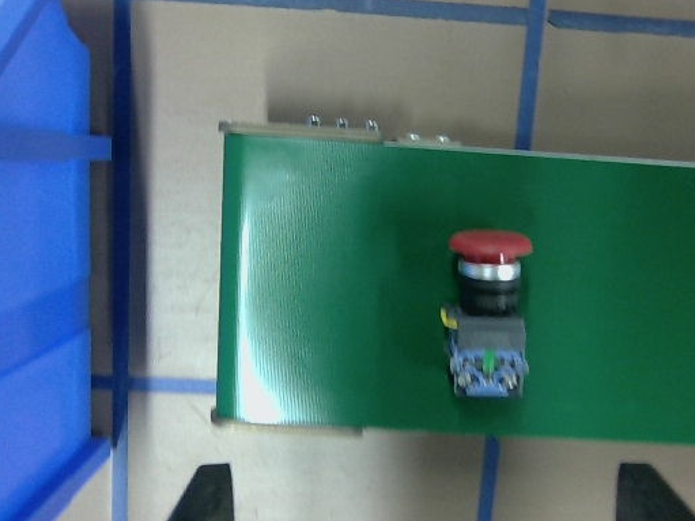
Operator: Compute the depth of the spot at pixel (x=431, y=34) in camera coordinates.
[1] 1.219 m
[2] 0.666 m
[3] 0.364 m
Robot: [3] 0.364 m
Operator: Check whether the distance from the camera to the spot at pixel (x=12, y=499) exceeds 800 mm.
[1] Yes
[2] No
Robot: [2] No
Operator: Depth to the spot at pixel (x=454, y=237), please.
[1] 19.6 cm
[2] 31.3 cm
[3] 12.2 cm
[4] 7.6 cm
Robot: [2] 31.3 cm
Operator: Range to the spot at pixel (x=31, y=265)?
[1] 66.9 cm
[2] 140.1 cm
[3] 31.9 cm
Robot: [3] 31.9 cm
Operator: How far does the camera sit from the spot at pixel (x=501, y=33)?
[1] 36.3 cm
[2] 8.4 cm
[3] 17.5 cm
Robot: [1] 36.3 cm
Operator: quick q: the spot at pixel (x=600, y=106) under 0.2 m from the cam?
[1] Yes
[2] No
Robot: [2] No
